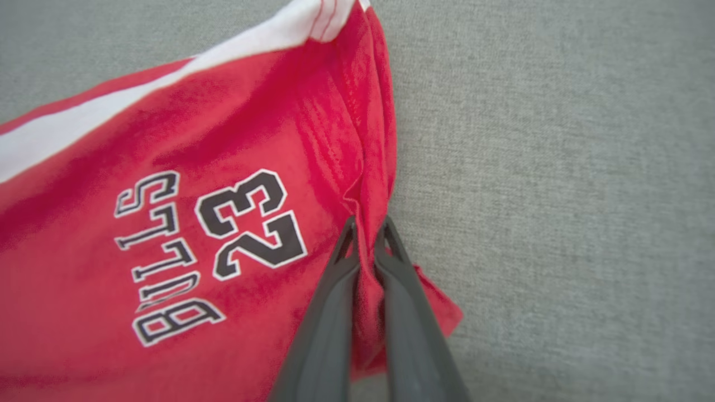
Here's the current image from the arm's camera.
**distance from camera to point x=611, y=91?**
11.5 cm

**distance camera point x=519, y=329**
9.0 cm

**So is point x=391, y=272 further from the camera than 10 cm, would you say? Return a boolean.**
false

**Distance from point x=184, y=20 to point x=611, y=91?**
22.7 cm

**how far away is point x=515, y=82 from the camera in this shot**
12.1 cm

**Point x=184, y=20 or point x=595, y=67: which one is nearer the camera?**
point x=595, y=67

